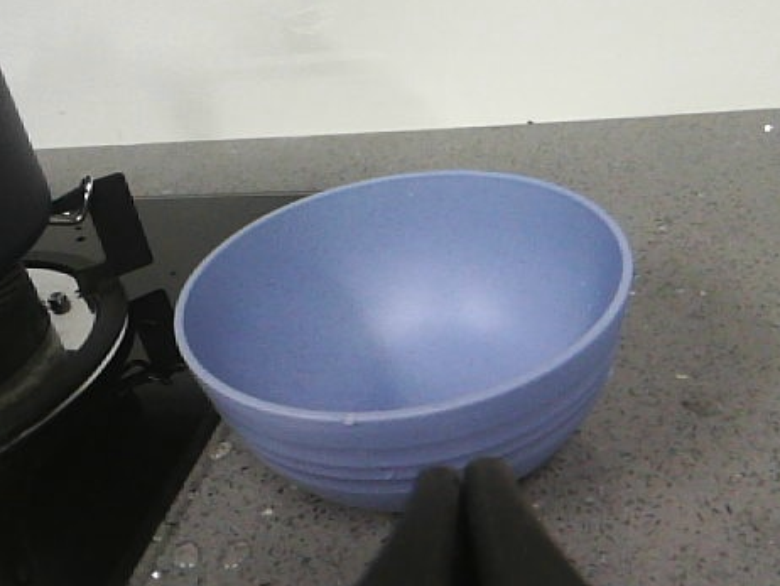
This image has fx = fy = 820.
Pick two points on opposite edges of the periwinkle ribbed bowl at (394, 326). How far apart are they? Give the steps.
Physical span ≈ 12.8 cm
Edge pixels: (207, 393), (632, 275)
Apparent span = √((632 - 207)² + (393 - 275)²) = 441 px
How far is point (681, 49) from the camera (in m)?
0.540
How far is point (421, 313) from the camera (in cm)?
34.6
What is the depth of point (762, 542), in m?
0.254
